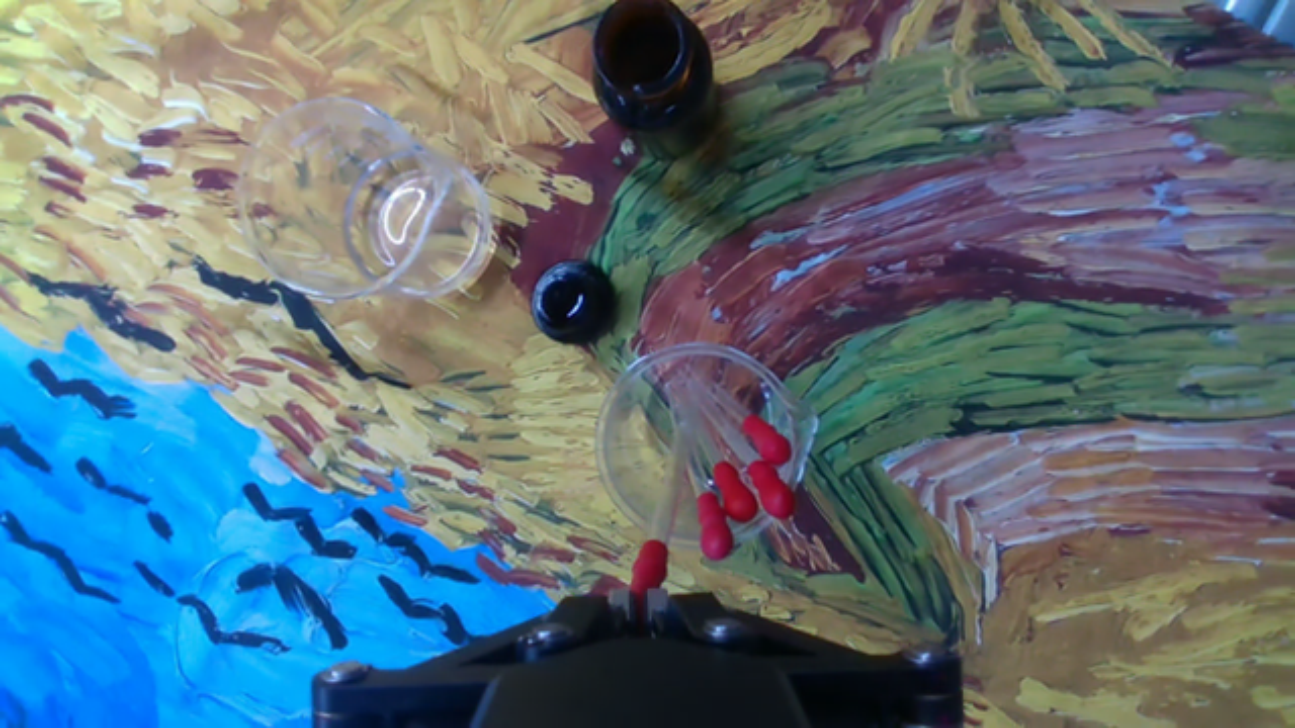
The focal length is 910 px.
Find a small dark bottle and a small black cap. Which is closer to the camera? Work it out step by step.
Small dark bottle: at (654, 69), depth ≈ 39.0 cm
Small black cap: at (573, 302), depth ≈ 47.0 cm
Depths: 39.0 < 47.0
Closer to the camera: small dark bottle
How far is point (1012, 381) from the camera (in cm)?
46.6
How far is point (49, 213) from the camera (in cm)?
51.7
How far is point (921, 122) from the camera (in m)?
0.467
